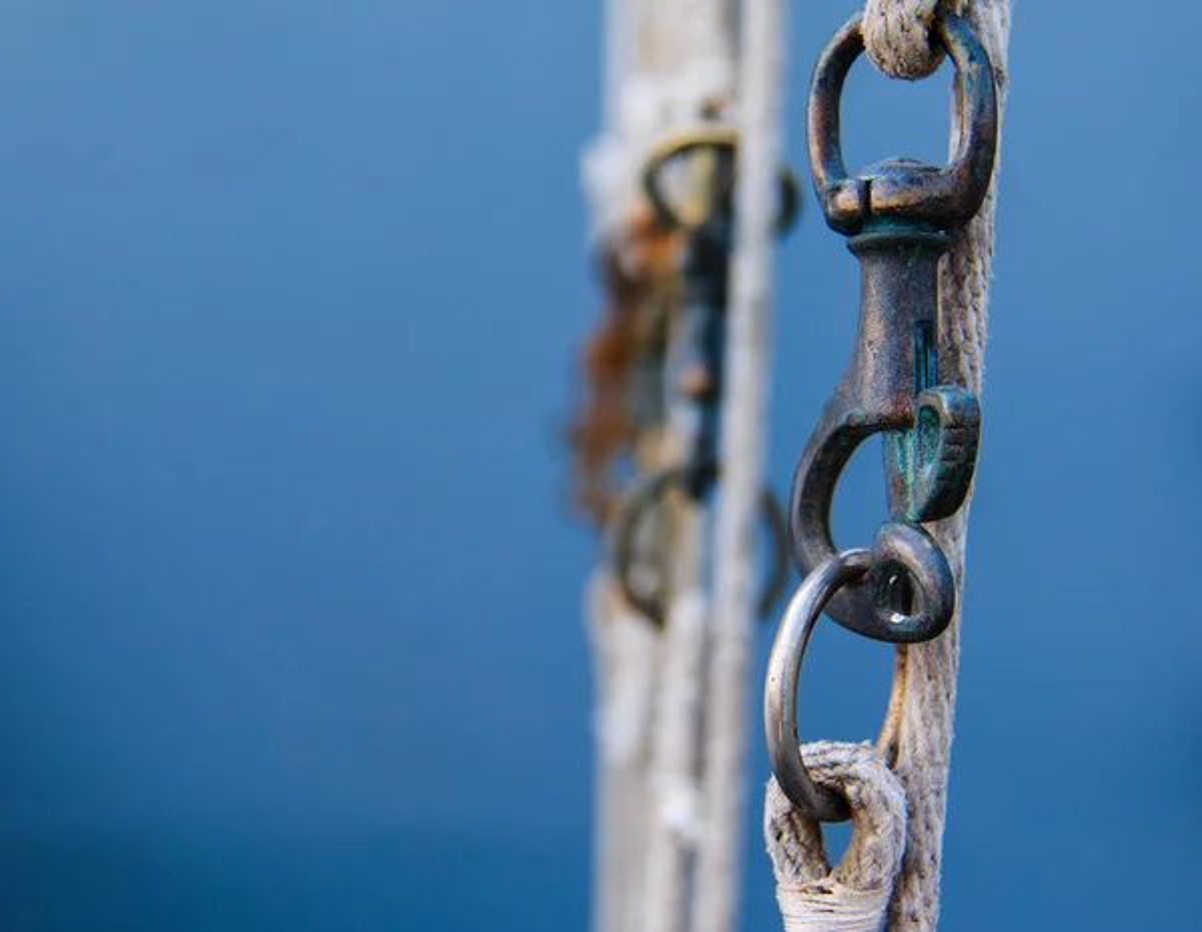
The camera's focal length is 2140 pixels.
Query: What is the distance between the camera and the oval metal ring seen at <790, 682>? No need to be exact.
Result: About 32 centimeters.
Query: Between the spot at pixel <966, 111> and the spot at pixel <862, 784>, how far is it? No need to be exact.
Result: About 10 centimeters.
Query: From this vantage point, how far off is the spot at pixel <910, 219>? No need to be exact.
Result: About 33 centimeters.
